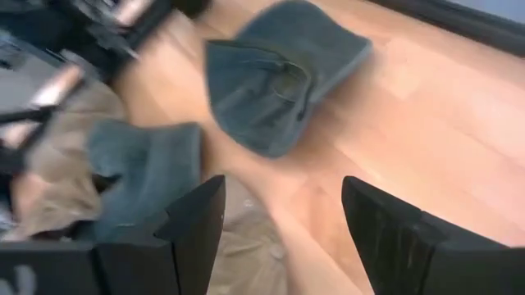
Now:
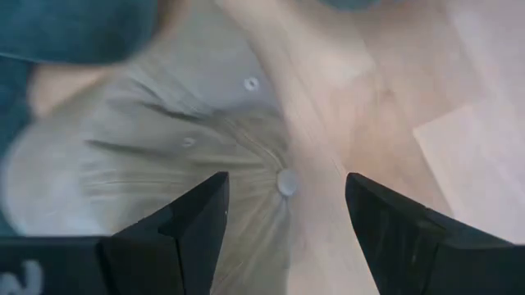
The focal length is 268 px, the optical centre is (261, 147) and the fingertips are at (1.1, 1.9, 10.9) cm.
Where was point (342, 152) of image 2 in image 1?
[307, 228]
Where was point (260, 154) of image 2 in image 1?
[262, 240]
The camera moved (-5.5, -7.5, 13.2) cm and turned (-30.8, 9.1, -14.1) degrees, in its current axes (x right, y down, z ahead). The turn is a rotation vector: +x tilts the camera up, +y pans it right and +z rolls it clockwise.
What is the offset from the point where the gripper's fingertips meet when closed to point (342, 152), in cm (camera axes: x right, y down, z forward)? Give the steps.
Same point in image 1: (307, 228)
Lens distortion: small
With the camera's turn undone = (307, 228) rotated by (30.8, -9.1, 14.1) degrees = (260, 85)
Disparity in x = 260 - 342 = -82 px
Pixels from centre = 260 - 261 = -1 px
Depth = (focal length × move right - pixels from centre × move ahead) / disparity = (268 × (-5.5) - (-1) × 13.2) / (-82) = (-1474 - (-13.2)) / (-82) = -1460.8 / (-82) = 17.8 cm
Right of the camera = (x - centre x) × depth / focal length = (342 - 261) × 17.8 / 268 = 5.4 cm
Down from the camera = (y - centre y) × depth / focal length = (152 - 147) × 17.8 / 268 = 0.3 cm
Offset = (right, down, depth) - fingertips = (5.4, 0.3, 17.8) - (1.1, 1.9, 10.9) = (4.3, -1.6, 6.9) cm
Between the fingers? no
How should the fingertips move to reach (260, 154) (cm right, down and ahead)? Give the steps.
Same point in image 1: (262, 240)
Lens distortion: small
With the camera's turn undone = (262, 240) rotated by (30.8, -9.1, 14.1) degrees = (215, 85)
Disparity in y = 85 - 154 = -69 px
Pixels from centre = 85 - 147 = -62 px
Depth = (focal length × move down - pixels from centre × move ahead) / disparity = (268 × (-7.5) - (-62) × 13.2) / (-69) = (-2010 - (-818.4)) / (-69) = -1191.6 / (-69) = 17.3 cm
Right of the camera = (x - centre x) × depth / focal length = (260 - 261) × 17.3 / 268 = -0.1 cm
Down from the camera = (y - centre y) × depth / focal length = (154 - 147) × 17.3 / 268 = 0.5 cm
Offset = (right, down, depth) - fingertips = (-0.1, 0.5, 17.3) - (1.1, 1.9, 10.9) = (-1.2, -1.4, 6.4) cm
Between the fingers? no
